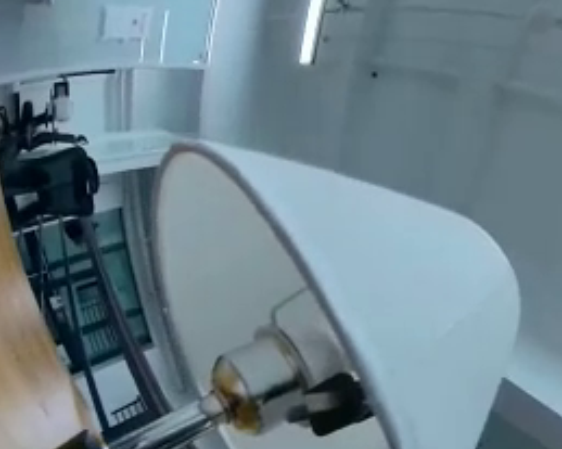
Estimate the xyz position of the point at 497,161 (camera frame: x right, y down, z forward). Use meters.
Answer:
(1.665, -0.633, 2.366)

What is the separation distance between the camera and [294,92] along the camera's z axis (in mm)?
4228

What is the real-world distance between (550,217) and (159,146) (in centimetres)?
417.6

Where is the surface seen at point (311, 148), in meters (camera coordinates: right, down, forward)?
(0.345, -0.949, 4.385)

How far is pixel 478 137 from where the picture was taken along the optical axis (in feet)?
8.27

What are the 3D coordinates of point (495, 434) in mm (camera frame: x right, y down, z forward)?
(1711, 1748, 1944)

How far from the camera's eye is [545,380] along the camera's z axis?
3.687 ft

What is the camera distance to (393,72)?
3280mm

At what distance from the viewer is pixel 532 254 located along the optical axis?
2075 mm

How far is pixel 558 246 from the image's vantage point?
1.89 m

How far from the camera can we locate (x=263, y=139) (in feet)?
15.07

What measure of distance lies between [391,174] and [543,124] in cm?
158.3

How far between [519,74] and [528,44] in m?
0.26

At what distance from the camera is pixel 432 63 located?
2888mm

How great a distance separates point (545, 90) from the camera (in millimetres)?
2001

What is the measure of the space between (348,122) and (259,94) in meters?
1.17
